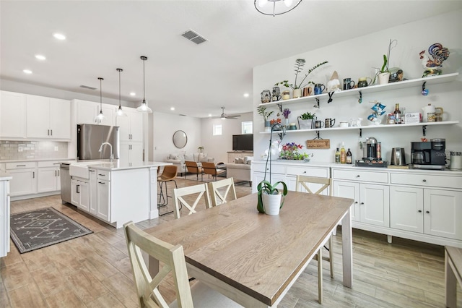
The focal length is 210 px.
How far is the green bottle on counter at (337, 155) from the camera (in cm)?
329.1
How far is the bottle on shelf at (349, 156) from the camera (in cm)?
314.5
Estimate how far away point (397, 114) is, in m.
2.723
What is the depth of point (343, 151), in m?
3.189
